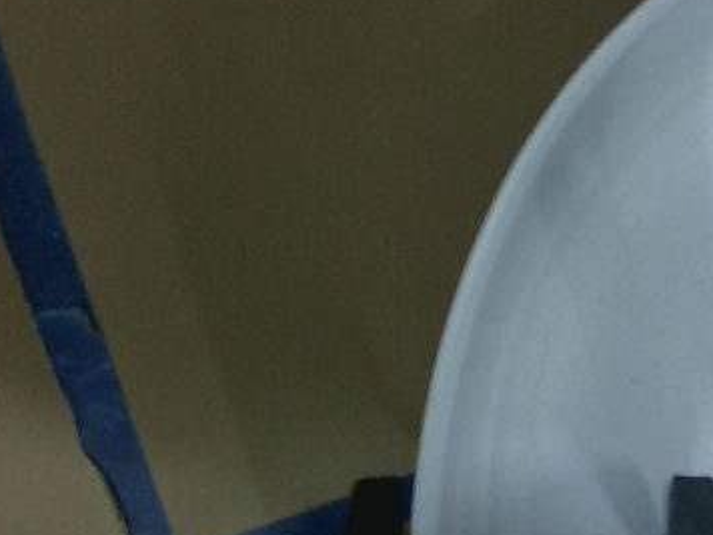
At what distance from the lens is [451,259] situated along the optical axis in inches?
7.19

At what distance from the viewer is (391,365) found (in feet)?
0.610

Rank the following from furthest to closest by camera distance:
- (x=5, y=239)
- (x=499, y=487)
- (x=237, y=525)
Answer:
(x=237, y=525) > (x=5, y=239) > (x=499, y=487)

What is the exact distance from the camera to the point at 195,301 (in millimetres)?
176

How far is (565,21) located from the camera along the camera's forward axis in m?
0.174

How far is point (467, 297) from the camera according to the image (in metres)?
0.137

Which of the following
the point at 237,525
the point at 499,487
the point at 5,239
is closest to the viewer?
the point at 499,487

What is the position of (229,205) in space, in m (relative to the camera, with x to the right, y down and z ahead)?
(-0.023, -0.011, 0.173)

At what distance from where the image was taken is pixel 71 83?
163mm

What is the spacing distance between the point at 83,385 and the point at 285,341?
37mm

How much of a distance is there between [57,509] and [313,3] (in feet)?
0.342

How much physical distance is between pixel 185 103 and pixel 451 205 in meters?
0.053

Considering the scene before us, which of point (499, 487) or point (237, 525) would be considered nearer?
point (499, 487)

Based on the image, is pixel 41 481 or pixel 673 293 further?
pixel 41 481

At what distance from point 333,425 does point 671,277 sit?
0.237 ft

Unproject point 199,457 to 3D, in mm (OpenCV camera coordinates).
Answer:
(-29, 36, 184)

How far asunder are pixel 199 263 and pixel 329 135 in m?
0.033

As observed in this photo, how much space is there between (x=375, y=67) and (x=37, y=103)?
0.059 metres

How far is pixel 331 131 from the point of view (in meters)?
0.172

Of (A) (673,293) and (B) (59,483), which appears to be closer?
(A) (673,293)

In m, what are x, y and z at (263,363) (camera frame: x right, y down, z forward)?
(-0.017, 0.018, 0.182)

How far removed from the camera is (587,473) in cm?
15.6

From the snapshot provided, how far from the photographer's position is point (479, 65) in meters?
0.174
